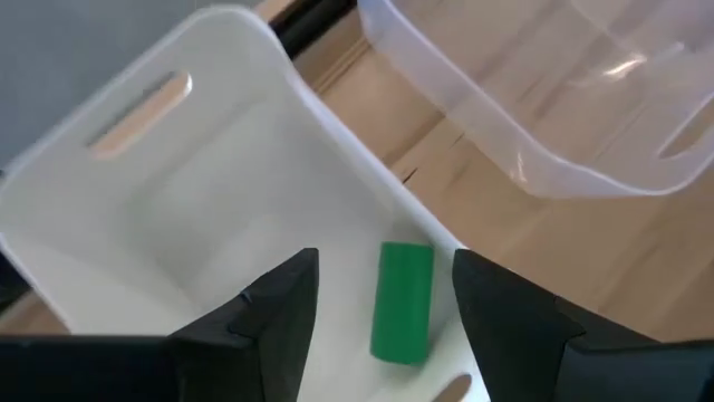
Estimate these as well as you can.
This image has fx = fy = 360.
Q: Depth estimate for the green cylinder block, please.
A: 19.6 cm
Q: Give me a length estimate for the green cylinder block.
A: 6.4 cm
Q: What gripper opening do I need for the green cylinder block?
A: 3.0 cm
